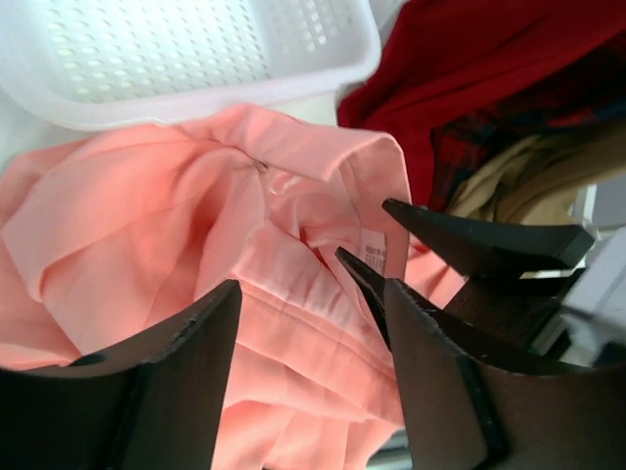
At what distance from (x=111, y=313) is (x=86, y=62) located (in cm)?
19.4

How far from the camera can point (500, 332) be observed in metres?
0.18

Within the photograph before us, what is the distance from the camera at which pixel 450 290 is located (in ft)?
1.41

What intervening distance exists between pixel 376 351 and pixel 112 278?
225 millimetres

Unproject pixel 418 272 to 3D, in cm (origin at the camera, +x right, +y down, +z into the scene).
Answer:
(11.0, 3.8, 41.3)

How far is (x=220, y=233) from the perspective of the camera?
23.2 cm

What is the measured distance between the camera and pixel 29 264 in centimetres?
21.4

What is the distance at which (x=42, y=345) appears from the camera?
0.23 meters

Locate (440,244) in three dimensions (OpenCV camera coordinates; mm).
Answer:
(79, 4, 241)

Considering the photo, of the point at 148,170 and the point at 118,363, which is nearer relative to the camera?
the point at 118,363

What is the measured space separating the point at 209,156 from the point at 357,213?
0.12 m

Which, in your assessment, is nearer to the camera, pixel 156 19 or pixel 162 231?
pixel 162 231

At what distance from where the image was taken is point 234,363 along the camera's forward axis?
265 mm

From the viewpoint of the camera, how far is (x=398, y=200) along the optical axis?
25.6cm

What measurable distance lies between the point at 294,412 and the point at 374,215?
18.8 centimetres

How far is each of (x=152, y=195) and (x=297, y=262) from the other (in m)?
0.13

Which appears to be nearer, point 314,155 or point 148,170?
point 314,155

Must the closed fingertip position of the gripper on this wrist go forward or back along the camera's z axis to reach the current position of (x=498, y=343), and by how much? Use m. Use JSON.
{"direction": "back", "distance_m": 0.066}

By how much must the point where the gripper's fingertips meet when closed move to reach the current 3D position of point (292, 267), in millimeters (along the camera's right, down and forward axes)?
(-18, 7, 166)

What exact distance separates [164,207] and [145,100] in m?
0.07

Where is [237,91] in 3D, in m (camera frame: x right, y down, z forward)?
(-0.050, -0.092, 0.239)

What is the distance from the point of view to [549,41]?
0.32 meters

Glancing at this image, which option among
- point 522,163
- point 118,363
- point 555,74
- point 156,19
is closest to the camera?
point 118,363

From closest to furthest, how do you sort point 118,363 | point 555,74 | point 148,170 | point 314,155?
point 118,363 → point 314,155 → point 148,170 → point 555,74

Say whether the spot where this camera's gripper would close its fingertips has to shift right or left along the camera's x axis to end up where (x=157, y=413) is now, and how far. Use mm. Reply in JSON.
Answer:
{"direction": "left", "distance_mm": 28}

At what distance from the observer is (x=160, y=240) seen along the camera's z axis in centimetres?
25.4

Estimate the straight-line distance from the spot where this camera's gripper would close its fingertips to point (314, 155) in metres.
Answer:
0.08
